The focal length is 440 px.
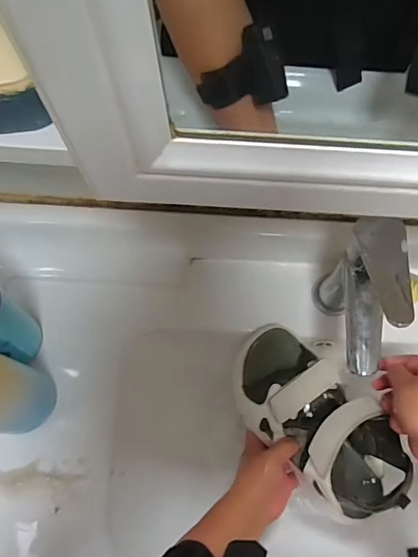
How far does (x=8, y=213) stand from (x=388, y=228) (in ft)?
1.31

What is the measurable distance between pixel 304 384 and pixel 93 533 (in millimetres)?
280

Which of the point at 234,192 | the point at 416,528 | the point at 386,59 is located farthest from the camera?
the point at 386,59

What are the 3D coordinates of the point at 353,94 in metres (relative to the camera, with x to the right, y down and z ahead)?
(0.186, -0.221, 0.620)

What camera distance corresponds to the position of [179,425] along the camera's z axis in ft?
1.76

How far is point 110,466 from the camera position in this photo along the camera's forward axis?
0.47 metres

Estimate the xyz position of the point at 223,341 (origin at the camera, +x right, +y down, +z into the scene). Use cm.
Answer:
(2.1, 8.8, 56.6)

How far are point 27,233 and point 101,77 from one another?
39.4cm

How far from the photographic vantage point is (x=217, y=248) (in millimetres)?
548

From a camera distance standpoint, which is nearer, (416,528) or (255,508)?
(255,508)

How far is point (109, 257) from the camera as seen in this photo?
54.6 centimetres

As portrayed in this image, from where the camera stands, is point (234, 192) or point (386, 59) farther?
point (386, 59)

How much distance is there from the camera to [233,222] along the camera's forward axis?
54.0 centimetres

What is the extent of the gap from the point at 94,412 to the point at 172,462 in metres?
0.12

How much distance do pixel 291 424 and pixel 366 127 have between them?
0.41 meters

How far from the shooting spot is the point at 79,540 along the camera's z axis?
43.7 centimetres

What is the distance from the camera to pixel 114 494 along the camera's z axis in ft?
1.52

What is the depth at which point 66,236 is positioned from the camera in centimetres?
53.9

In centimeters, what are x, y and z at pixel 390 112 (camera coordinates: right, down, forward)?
(23.5, -20.0, 61.8)

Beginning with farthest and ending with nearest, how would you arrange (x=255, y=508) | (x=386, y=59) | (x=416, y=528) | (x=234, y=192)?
(x=386, y=59) > (x=416, y=528) > (x=255, y=508) > (x=234, y=192)

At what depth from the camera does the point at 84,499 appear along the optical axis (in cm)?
45.4

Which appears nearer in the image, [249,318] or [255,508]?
[255,508]

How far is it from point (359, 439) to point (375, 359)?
0.14 m
